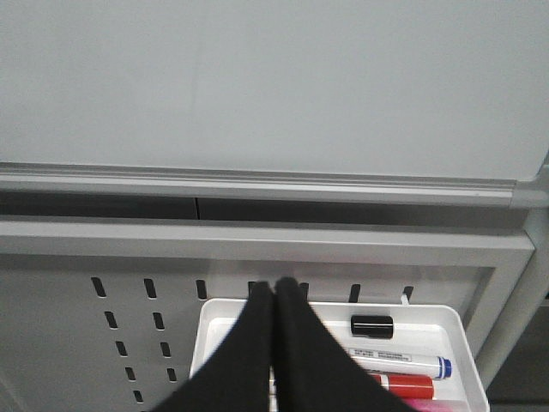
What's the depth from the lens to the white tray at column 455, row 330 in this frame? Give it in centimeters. 32.7
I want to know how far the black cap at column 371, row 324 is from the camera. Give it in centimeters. 33.5
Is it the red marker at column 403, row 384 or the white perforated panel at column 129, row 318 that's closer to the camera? red marker
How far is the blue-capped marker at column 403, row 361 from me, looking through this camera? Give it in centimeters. 30.5
